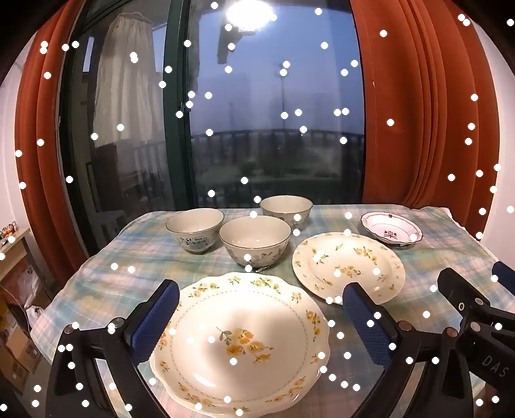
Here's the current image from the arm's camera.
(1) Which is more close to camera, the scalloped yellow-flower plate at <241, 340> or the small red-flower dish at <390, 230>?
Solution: The scalloped yellow-flower plate
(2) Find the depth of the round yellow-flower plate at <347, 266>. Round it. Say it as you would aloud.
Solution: Thirteen inches
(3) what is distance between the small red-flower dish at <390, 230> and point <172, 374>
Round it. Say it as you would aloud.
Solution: Twenty-one inches
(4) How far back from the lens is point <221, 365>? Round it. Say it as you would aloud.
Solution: Eight inches
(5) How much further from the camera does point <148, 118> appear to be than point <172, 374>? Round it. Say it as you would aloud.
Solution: Twenty-one inches
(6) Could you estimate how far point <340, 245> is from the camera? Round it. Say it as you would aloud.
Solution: Fifteen inches
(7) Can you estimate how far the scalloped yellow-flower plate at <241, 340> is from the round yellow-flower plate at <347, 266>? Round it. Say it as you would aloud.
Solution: Nine inches
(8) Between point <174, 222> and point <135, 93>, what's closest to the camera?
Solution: Point <174, 222>
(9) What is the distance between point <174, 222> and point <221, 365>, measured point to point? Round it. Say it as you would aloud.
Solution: Thirteen inches
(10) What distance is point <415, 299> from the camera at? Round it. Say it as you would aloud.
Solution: Nine inches
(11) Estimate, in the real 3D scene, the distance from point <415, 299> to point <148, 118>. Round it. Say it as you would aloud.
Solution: Forty-two inches
